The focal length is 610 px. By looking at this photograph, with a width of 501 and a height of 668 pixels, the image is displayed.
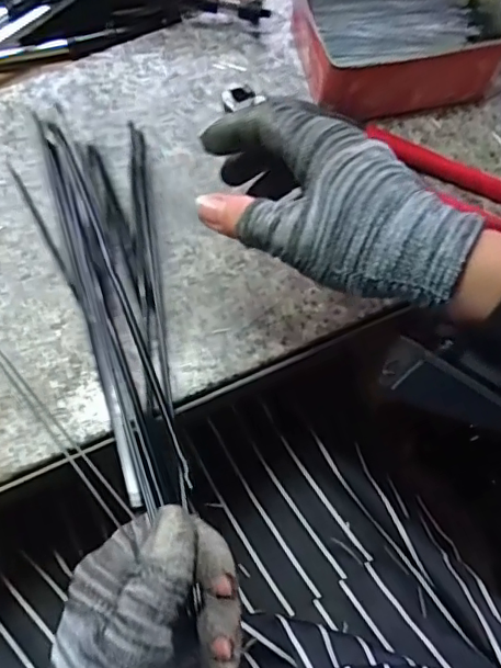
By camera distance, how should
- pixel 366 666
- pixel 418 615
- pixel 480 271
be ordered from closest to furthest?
1. pixel 480 271
2. pixel 366 666
3. pixel 418 615

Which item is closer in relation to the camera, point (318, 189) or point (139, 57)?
point (318, 189)

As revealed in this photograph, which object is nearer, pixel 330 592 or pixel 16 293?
pixel 16 293

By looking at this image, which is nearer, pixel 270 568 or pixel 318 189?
pixel 318 189

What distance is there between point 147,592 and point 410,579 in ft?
0.959

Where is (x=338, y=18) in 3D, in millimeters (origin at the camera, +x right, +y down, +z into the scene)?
(57, -206, 423)

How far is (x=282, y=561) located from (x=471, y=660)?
5.77 inches

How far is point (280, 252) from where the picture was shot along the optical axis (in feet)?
0.922

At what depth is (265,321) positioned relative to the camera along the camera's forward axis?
0.372 m

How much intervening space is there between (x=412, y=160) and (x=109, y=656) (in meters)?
0.342

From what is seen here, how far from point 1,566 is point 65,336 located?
21.5 cm

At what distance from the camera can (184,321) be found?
36.9 centimetres

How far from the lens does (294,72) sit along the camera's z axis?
44.3cm

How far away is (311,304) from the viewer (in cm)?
37.9

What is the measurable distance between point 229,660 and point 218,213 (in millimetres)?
195

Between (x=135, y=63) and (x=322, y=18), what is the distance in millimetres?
131

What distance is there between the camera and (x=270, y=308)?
375 millimetres

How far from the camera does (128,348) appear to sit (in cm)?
35.1

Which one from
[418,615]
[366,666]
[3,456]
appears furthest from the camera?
[418,615]

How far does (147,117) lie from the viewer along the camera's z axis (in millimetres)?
426

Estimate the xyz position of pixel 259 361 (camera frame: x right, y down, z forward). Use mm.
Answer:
(5, 17, 365)

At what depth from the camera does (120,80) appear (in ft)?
1.432

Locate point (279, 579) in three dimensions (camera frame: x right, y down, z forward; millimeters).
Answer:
(22, 190, 460)
